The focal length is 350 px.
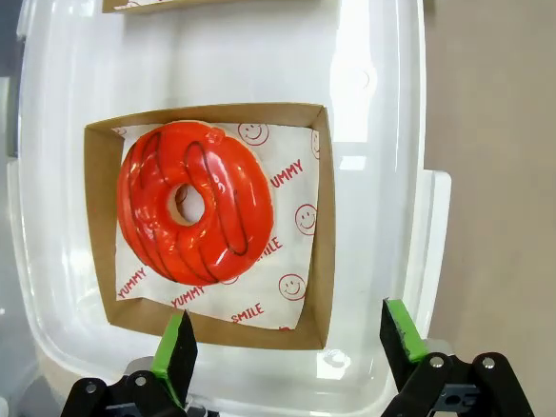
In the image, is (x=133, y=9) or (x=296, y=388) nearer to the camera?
(x=133, y=9)

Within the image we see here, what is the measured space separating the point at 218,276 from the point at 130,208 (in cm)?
6.1

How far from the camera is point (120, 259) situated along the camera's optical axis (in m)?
0.210

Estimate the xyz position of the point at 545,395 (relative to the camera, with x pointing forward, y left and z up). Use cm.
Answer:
(19.9, -23.1, -16.2)

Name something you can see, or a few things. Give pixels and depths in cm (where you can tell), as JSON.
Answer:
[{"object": "white tray", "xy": [373, 71], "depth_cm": 17.6}, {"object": "red donut", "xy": [192, 213]}]

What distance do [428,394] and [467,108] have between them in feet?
0.548

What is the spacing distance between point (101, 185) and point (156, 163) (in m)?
0.052

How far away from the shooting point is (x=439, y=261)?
0.566ft

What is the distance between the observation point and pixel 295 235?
198mm

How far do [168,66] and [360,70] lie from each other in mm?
116

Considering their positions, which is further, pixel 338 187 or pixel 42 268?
pixel 42 268

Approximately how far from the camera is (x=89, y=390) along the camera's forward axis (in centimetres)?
8.2

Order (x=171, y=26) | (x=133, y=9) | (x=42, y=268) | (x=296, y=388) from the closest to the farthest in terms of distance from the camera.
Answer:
(x=133, y=9)
(x=171, y=26)
(x=296, y=388)
(x=42, y=268)

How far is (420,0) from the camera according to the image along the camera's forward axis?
5.98 inches

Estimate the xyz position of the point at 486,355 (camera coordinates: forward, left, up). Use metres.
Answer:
(0.089, -0.067, -0.047)

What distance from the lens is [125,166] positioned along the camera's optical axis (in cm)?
17.7

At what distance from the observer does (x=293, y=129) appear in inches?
7.41

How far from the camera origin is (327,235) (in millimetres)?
183
